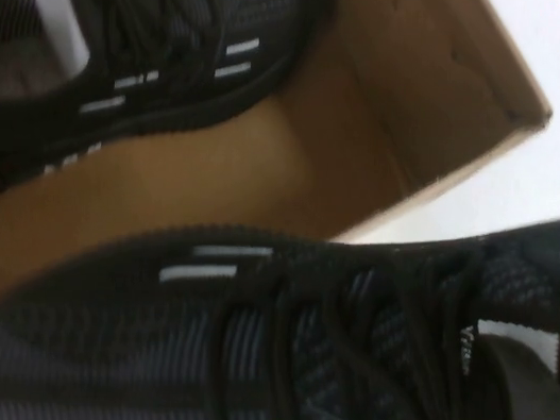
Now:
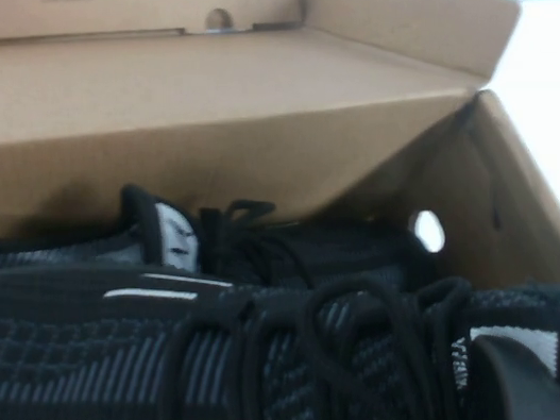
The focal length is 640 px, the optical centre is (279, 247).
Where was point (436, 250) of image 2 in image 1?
out of view
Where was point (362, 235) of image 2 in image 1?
out of view
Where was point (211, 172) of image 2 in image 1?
out of view
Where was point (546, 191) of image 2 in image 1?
out of view
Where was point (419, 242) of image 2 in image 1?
out of view
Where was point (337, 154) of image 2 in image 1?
out of view
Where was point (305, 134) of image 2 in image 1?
out of view
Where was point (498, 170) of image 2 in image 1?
out of view
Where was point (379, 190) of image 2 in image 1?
out of view
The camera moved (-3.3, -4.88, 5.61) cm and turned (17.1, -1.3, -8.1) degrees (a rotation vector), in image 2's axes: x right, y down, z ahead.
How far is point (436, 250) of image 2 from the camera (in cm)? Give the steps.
In image 1: out of view, so can't triangulate
Depth ≈ 36.6 cm
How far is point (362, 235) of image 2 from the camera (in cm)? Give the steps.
In image 1: out of view, so can't triangulate
Depth ≈ 34.2 cm
